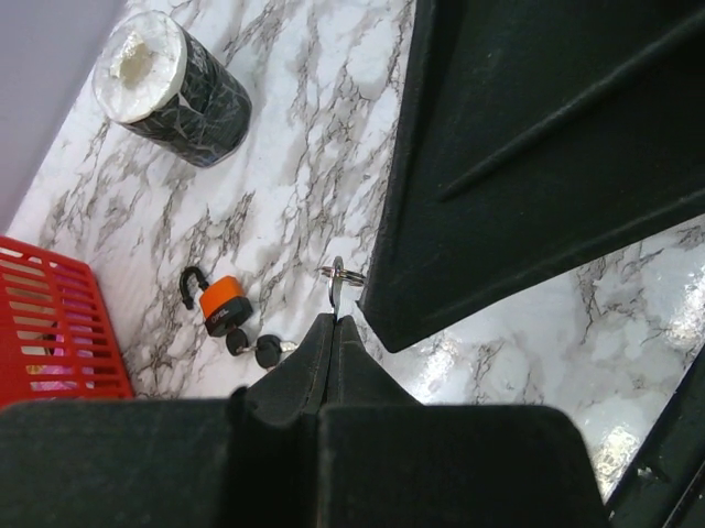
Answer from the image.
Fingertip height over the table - 20.6 cm.
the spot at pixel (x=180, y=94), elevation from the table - 9.0 cm.
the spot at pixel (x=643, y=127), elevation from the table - 26.7 cm.
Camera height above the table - 34.3 cm.
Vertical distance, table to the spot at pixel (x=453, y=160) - 26.7 cm.
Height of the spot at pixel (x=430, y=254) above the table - 25.9 cm.
